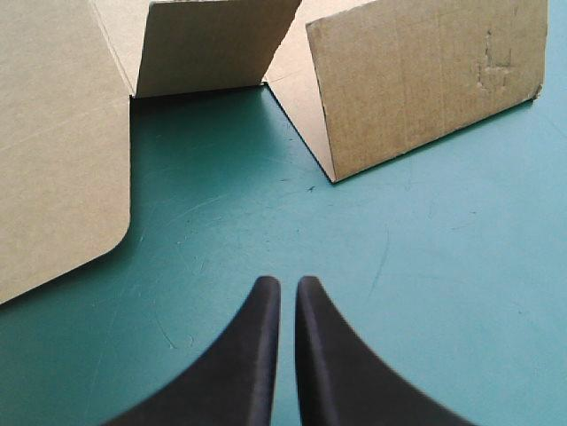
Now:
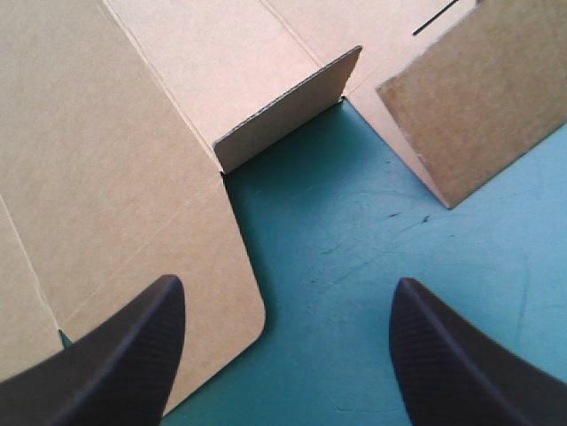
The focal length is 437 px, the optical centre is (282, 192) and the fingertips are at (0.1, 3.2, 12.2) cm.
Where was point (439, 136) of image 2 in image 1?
[344, 95]
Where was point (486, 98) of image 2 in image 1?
[385, 79]
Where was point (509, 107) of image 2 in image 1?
[399, 99]
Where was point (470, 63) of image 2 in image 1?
[380, 40]
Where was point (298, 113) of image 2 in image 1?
[227, 55]
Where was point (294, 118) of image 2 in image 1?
[222, 61]
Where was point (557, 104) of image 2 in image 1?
[434, 117]
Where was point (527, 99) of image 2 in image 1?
[413, 99]
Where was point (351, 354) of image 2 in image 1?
[204, 292]
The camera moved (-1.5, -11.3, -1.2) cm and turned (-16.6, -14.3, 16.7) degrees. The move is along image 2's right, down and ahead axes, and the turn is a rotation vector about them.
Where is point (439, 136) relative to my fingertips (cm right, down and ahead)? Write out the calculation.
In image 1: (344, 95)
Lens distortion: small
Without the rotation = (344, 95) rotated by (16.6, 14.3, -16.7) degrees = (418, -97)
Shift in y = -97 − 136 = -233 px
Pixels from centre = -97 − 192 = -289 px
Depth = (focal length × move down − pixels from centre × move ahead) ÷ shift = (437 × (-11.3) − (-289) × (-1.2)) ÷ (-233) = (-4938.1 − 346.8) ÷ (-233) = -5284.9 ÷ (-233) = 22.7 cm
Right of the camera = (x − centre x) × depth ÷ focal length = (439 − 282) × 22.7 ÷ 437 = 8.2 cm
Down from the camera = (y − centre y) × depth ÷ focal length = (136 − 192) × 22.7 ÷ 437 = -2.9 cm
From the fingertips = (right, down, depth) − fingertips = (8.2, -2.9, 22.7) − (0.1, 3.2, 12.2) = (8.1, -6.1, 10.5) cm
If I closed now, would that point be between the fingertips? no
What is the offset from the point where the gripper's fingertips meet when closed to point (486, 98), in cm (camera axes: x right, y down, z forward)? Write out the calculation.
In image 1: (385, 79)
Lens distortion: small
Without the rotation = (385, 79) rotated by (16.6, 14.3, -16.7) degrees = (466, -141)
Shift in y = -141 − 98 = -239 px
Pixels from centre = -141 − 192 = -333 px
Depth = (focal length × move down − pixels from centre × move ahead) ÷ shift = (437 × (-11.3) − (-333) × (-1.2)) ÷ (-239) = (-4938.1 − 399.6) ÷ (-239) = -5337.7 ÷ (-239) = 22.3 cm
Right of the camera = (x − centre x) × depth ÷ focal length = (486 − 282) × 22.3 ÷ 437 = 10.4 cm
Down from the camera = (y − centre y) × depth ÷ focal length = (98 − 192) × 22.3 ÷ 437 = -4.8 cm
From the fingertips = (right, down, depth) − fingertips = (10.4, -4.8, 22.3) − (0.1, 3.2, 12.2) = (10.3, -8.0, 10.1) cm
If I closed now, would that point be between the fingertips? no
